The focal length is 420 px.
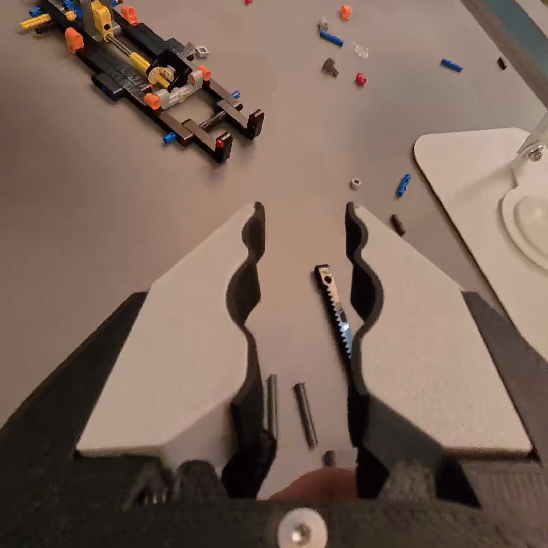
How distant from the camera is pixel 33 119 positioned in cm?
26.3

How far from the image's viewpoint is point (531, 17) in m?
0.529

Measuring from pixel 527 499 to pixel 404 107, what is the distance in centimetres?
37.0

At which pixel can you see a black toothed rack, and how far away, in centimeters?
[333, 304], 24.7 centimeters

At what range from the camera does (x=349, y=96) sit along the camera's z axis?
352 millimetres

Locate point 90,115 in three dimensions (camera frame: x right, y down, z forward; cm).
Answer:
(-11.7, -10.4, 27.5)

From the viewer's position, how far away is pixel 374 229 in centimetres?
11.4

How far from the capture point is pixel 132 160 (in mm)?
268

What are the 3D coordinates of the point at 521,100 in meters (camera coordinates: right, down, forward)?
(0.274, -0.191, 0.422)

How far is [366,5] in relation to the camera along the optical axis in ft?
1.406

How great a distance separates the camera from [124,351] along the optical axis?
8.2 cm

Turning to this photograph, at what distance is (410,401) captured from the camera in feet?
0.228
